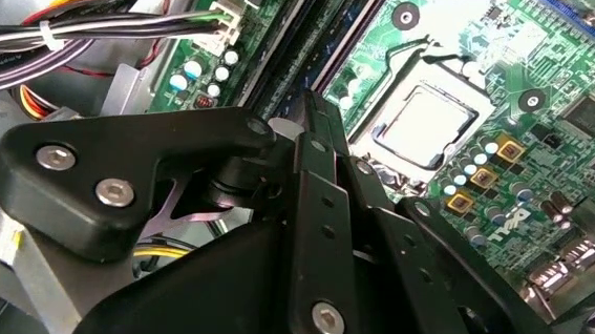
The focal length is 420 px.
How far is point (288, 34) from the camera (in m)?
0.176
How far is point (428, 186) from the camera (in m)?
0.217
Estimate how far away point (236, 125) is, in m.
0.111
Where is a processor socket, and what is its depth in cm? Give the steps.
Pixel: (423, 117)
Edges: (393, 170), (452, 71)
Size in pixels = √((452 − 393)² + (170 − 71)²) = 115 px
Actual size ≈ 5.6 cm
Distance from the camera = focal length × actual size / size in pixels = 420 × 5.6 / 115 = 20.5 cm
